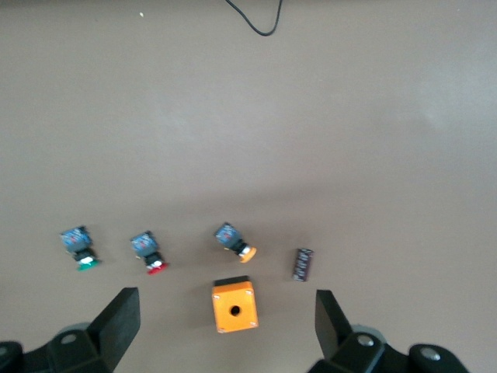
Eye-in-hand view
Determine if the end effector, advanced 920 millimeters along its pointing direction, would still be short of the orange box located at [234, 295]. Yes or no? no
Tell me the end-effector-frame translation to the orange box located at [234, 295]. left 16 millimeters, down 183 millimeters and forward 370 millimeters
